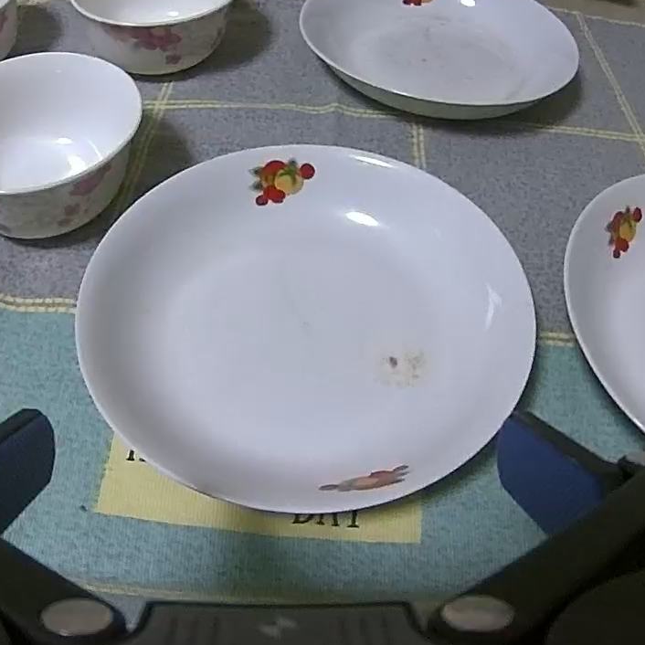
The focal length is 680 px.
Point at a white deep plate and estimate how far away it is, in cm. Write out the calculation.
Pixel: (308, 328)
Endpoints: (76, 329), (534, 329)
Span in the image = 534 - 76 = 458 px
Actual span ≈ 17.8 cm
Distance = focal length × actual span / span in the image = 680 × 17.8 / 458 = 26.4 cm
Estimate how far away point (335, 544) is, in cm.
22.7
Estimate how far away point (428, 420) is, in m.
0.250
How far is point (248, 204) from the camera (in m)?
0.323
